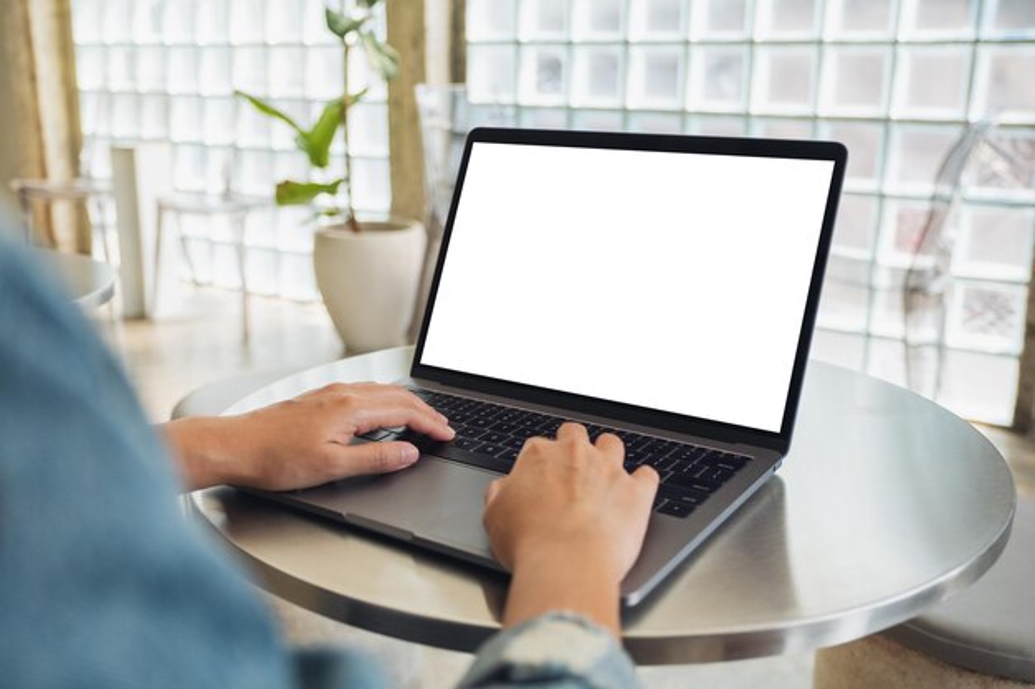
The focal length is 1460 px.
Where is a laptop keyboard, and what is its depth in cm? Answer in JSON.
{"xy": [521, 425], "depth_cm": 109.2}
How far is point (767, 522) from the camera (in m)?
0.98
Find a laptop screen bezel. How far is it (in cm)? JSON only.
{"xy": [625, 408], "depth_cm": 111.3}
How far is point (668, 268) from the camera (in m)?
1.12
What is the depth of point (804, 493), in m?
1.02
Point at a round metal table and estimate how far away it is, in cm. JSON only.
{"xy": [736, 592], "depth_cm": 89.1}
